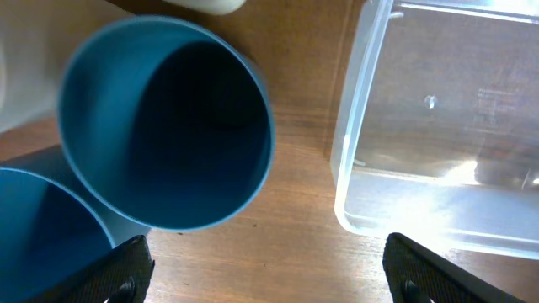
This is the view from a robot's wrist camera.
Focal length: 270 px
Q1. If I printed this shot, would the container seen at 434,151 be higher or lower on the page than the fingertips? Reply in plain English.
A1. In the shot, the container seen at 434,151 appears higher than the fingertips.

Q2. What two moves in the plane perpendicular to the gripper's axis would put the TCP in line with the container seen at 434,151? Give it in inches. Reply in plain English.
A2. The in-plane displacement from the gripper axis to the container seen at 434,151 amounts to 6.7 in to the right and 2.0 in down.

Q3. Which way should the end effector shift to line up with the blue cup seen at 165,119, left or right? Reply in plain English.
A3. To line up with the blue cup seen at 165,119, the gripper must shift left.

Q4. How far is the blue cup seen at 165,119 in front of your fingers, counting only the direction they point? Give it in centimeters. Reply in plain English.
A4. The forward distance from the fingertips along the approach axis to the blue cup seen at 165,119 is 11.9 cm.

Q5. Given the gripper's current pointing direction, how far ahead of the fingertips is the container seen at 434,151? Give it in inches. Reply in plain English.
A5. The axial distance from the jaws to the container seen at 434,151 is 7.1 in.

